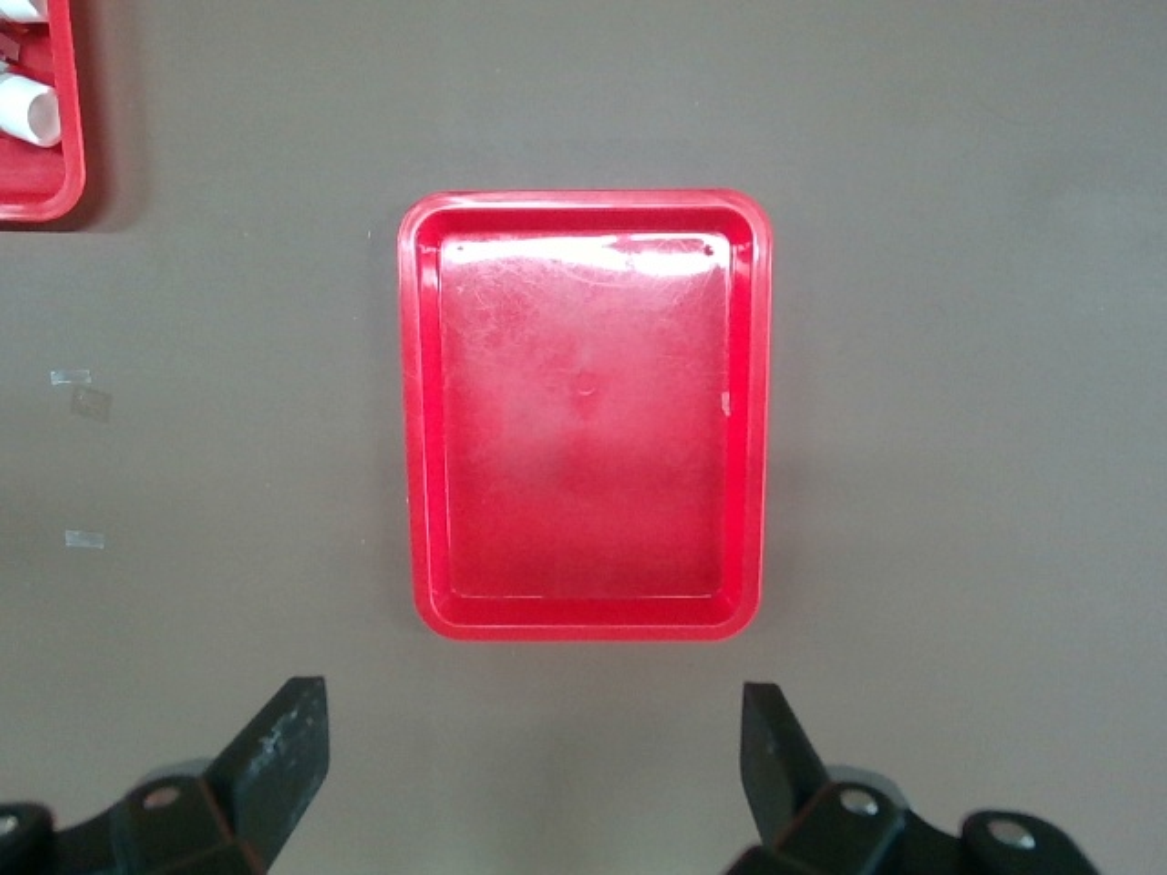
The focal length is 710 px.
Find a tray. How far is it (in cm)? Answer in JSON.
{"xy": [586, 329], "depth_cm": 53.5}
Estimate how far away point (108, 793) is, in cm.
60.5
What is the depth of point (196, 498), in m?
0.562
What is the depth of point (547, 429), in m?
0.548
